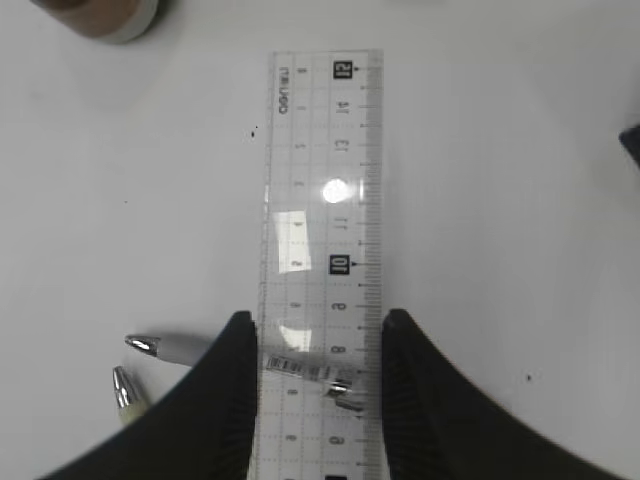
### How far does point (399, 48) lie from the point of view of this shot (centimeters)?
21.0

### the camera and point (425, 323) less than 30 centimeters apart? (yes/no)
yes

### Work out how far point (486, 307) is from the camera's viewpoint. (in centimeters)
19.7

### Camera-to-point (208, 257) range (centimeters)?
21.2

